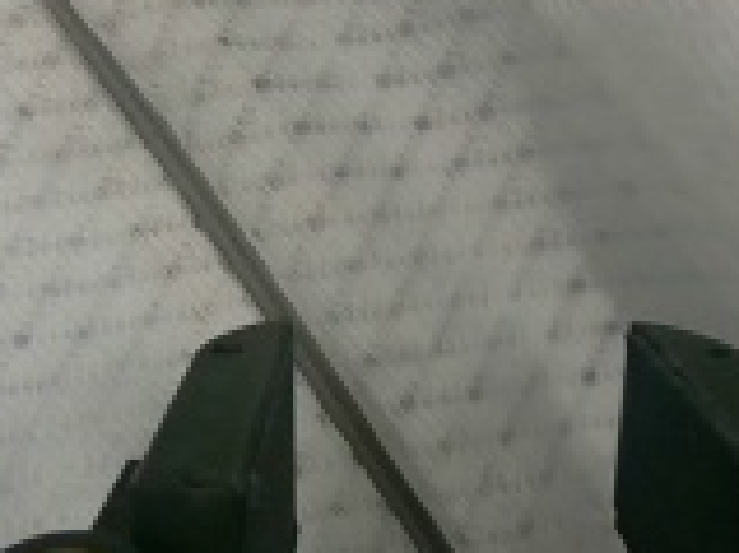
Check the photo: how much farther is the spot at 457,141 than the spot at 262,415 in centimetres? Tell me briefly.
by 6.2cm
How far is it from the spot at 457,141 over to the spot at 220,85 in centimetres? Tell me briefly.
Somewhere around 3.4cm.
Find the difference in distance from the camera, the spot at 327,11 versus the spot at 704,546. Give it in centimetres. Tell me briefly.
About 6.6cm.
